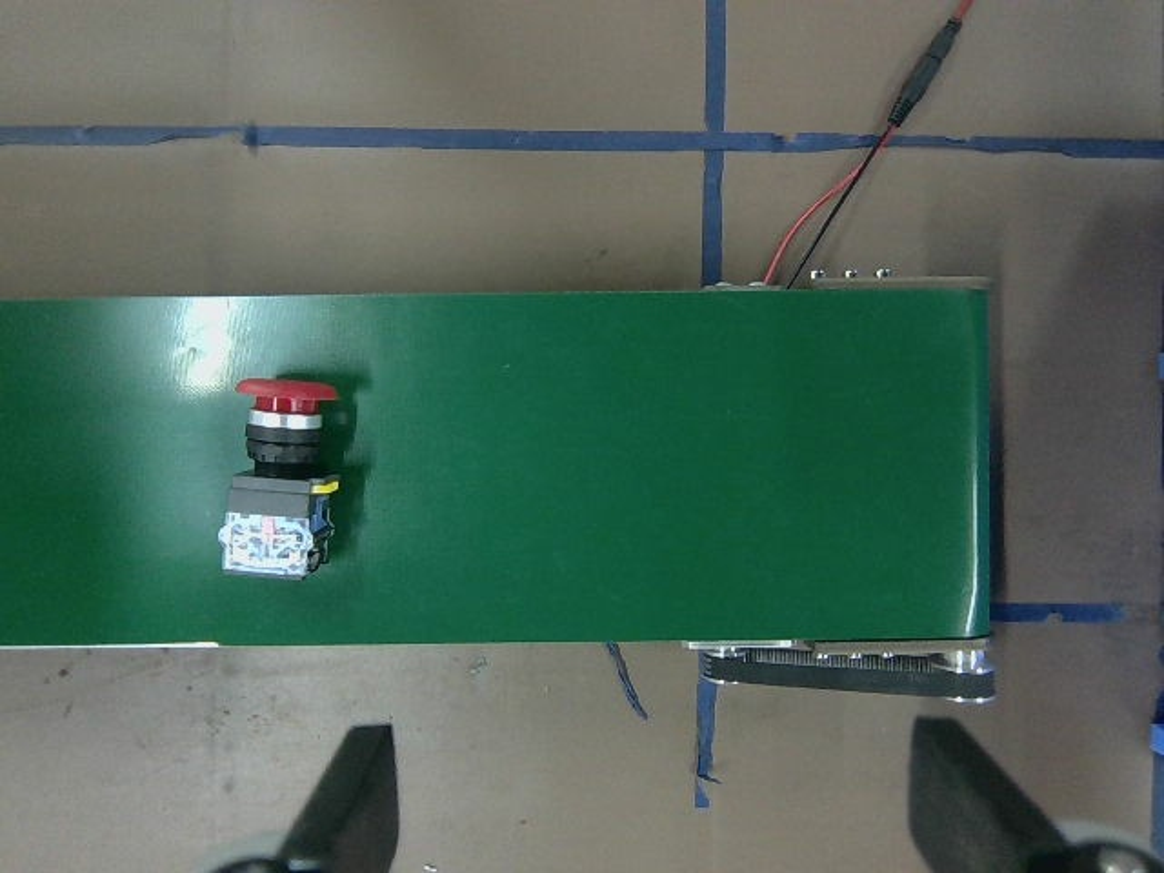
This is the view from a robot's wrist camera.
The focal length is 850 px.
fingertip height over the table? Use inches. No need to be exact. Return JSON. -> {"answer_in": 11}
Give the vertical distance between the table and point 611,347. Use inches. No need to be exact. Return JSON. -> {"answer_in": 3}
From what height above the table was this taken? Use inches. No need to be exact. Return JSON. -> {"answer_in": 17}
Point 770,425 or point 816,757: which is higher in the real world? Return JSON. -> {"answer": "point 770,425"}
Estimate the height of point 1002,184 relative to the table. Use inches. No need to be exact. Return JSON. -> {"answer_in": 0}
